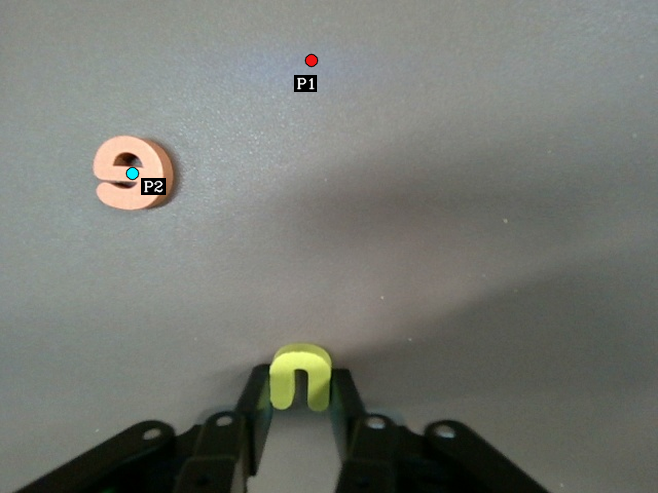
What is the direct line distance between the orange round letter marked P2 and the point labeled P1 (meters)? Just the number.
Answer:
0.074
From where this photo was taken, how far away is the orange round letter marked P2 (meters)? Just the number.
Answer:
0.138
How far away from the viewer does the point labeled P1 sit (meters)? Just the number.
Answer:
0.136
